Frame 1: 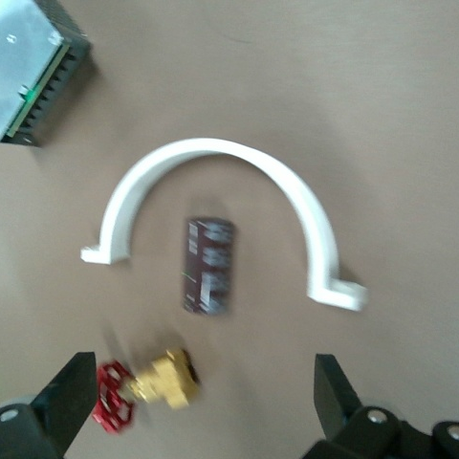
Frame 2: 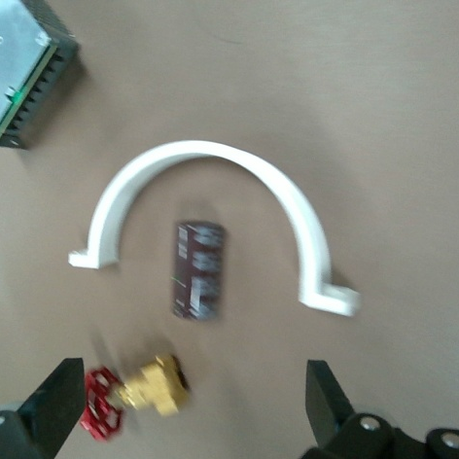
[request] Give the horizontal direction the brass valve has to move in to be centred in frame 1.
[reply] right
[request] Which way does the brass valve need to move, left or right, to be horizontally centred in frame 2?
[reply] right
